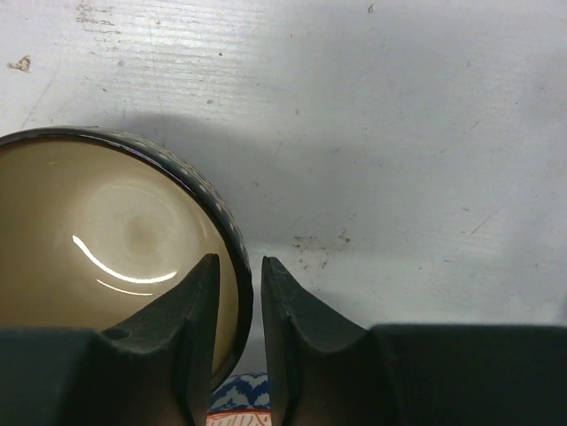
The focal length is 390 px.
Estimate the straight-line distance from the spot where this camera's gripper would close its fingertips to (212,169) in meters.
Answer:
0.045

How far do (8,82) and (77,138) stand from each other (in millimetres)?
72

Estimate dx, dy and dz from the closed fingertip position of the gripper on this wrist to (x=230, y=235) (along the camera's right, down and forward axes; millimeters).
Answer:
(0, -11, -25)

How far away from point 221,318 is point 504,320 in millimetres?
142

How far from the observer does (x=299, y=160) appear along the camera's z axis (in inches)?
6.58

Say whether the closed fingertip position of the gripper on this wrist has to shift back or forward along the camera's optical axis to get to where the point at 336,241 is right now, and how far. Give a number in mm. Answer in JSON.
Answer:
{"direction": "forward", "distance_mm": 33}

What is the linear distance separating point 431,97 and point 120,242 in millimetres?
150

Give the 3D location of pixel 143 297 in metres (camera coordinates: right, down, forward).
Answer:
(-0.068, 0.041, 0.182)

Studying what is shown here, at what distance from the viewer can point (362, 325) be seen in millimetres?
198

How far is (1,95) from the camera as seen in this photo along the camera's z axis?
0.507 ft

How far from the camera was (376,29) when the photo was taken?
150 millimetres

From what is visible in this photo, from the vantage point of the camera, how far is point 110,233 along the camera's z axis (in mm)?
173

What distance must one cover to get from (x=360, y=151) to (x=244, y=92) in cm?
5.4

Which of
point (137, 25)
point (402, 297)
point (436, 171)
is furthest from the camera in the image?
point (402, 297)

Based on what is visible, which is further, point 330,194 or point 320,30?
point 330,194

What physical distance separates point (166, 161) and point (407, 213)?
0.358 ft

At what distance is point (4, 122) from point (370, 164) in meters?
0.162

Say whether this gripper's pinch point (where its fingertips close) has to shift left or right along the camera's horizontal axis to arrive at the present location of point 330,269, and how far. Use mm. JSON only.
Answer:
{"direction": "right", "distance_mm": 39}

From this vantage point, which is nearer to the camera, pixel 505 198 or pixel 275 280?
pixel 275 280

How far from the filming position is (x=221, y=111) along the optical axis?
0.159 metres

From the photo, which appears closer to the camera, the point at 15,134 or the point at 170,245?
the point at 15,134

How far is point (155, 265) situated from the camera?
7.10 inches

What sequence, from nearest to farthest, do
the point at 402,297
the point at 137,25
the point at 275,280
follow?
the point at 275,280 → the point at 137,25 → the point at 402,297

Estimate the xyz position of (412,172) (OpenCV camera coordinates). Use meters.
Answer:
(0.055, -0.017, 0.170)

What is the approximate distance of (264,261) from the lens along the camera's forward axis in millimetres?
136

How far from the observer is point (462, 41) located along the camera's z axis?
0.498ft

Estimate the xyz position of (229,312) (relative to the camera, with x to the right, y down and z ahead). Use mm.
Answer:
(-20, 37, 141)
